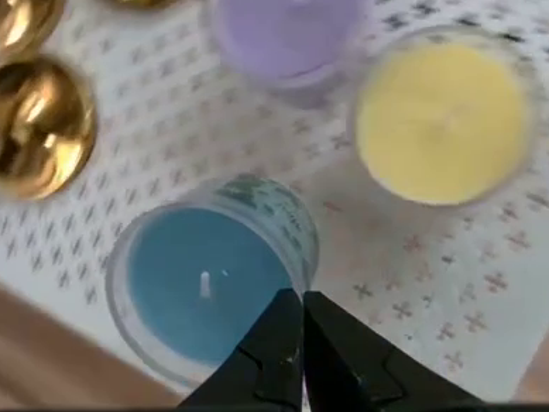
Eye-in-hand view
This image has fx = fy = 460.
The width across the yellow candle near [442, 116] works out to 4.8 cm.
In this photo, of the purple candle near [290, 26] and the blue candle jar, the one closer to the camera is the blue candle jar.
